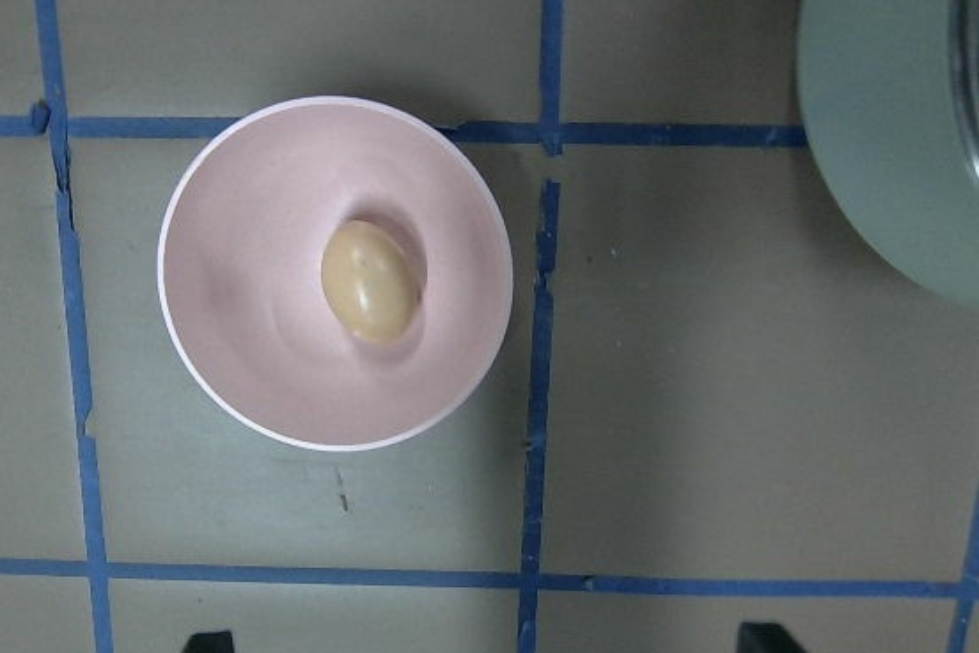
Query: Looking at the egg at (369, 286), how wide is it in cm?
Result: Approximately 4.9 cm.
